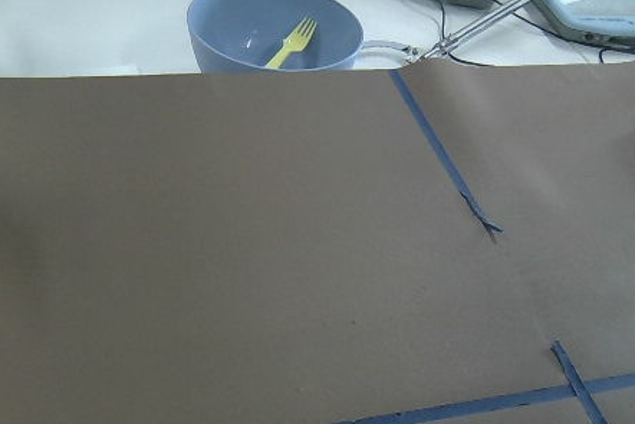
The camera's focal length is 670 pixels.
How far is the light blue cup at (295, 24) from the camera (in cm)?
74.4
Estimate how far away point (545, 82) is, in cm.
71.5
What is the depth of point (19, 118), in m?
0.56
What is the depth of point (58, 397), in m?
0.40
